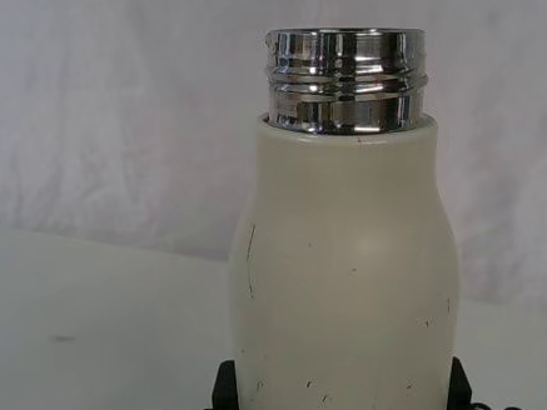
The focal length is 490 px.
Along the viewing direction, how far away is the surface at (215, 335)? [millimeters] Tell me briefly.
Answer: In camera coordinates, the surface at (215, 335) has a depth of 395 mm.
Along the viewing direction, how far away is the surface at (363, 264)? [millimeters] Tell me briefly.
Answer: In camera coordinates, the surface at (363, 264) has a depth of 120 mm.
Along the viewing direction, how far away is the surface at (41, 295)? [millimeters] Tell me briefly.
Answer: In camera coordinates, the surface at (41, 295) has a depth of 441 mm.
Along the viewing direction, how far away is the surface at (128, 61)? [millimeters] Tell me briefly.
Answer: In camera coordinates, the surface at (128, 61) has a depth of 543 mm.
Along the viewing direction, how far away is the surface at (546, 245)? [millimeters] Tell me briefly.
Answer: In camera coordinates, the surface at (546, 245) has a depth of 491 mm.
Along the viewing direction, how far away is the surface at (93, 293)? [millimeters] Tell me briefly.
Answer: In camera coordinates, the surface at (93, 293) has a depth of 449 mm.
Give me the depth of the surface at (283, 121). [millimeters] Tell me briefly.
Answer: The camera sees the surface at (283, 121) at a depth of 123 mm.
